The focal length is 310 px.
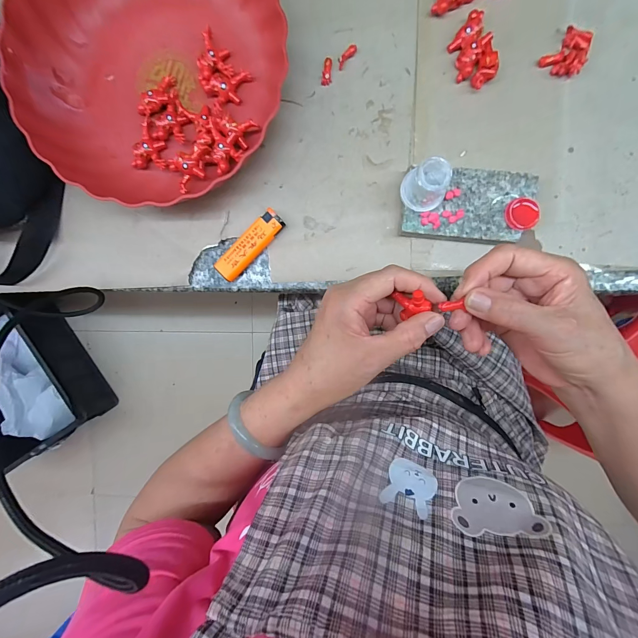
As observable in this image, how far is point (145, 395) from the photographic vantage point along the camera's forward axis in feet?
3.74

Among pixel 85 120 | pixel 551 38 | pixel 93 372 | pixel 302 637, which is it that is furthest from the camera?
pixel 93 372

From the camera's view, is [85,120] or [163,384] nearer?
[85,120]

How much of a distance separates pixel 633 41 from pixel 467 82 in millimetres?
145

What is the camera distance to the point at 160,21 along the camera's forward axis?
12.25 inches

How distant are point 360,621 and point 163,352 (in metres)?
1.15

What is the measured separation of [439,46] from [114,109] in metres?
0.33

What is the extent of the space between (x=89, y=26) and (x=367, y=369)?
42.5cm

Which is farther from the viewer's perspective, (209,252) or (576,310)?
(209,252)

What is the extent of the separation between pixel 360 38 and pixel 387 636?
437 millimetres

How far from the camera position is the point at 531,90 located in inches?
11.23

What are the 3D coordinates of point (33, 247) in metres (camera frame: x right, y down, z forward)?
(-0.291, -0.073, 0.321)

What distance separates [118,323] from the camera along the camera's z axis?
44.38 inches

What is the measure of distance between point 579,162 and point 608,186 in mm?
35

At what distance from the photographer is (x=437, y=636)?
5.47 inches

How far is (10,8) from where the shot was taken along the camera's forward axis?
0.27 m

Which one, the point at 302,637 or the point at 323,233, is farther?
the point at 323,233

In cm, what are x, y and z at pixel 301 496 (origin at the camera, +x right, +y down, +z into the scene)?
(-1.1, 11.3, 20.1)

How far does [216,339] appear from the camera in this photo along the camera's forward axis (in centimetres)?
113.6

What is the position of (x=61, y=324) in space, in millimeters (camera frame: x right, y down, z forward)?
(-886, 19, 1082)

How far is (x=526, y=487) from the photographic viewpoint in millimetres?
205

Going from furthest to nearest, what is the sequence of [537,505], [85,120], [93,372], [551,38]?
[93,372]
[85,120]
[551,38]
[537,505]

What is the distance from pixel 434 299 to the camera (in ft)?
0.72
